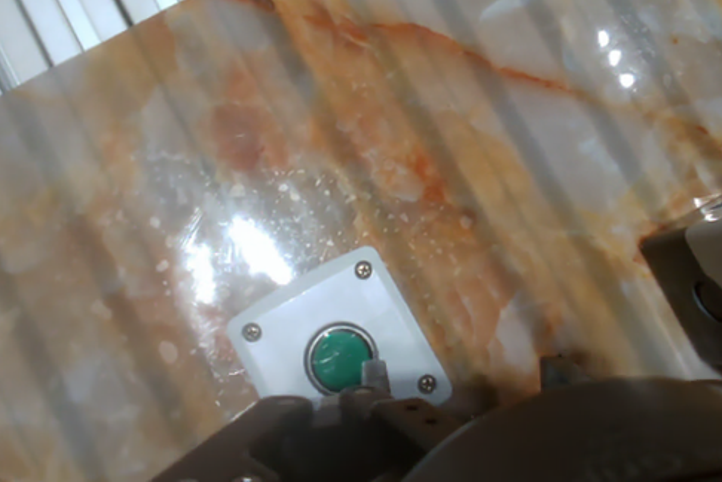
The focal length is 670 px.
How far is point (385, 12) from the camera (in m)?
0.373
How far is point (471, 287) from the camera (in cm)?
35.4
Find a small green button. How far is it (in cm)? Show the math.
Pixel: (339, 350)
Edges: (325, 388), (353, 332)
Apparent size = √((353 − 325)² + (388 − 332)²) = 63 px
Actual size ≈ 2.4 cm
Distance from the camera = focal length × actual size / apparent size = 670 × 2.4 / 63 = 25.5 cm
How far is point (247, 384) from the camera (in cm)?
33.7
